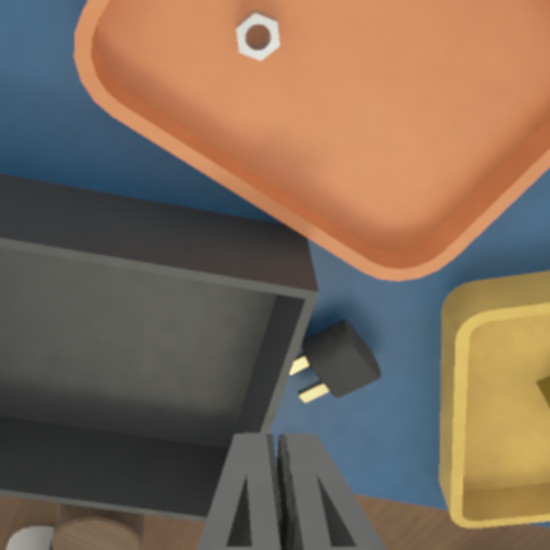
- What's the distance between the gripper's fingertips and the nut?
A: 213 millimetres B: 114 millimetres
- A
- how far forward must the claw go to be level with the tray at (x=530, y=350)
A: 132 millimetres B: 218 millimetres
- B
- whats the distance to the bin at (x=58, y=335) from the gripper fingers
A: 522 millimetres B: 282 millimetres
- B
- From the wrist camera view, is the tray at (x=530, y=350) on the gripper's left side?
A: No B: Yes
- A
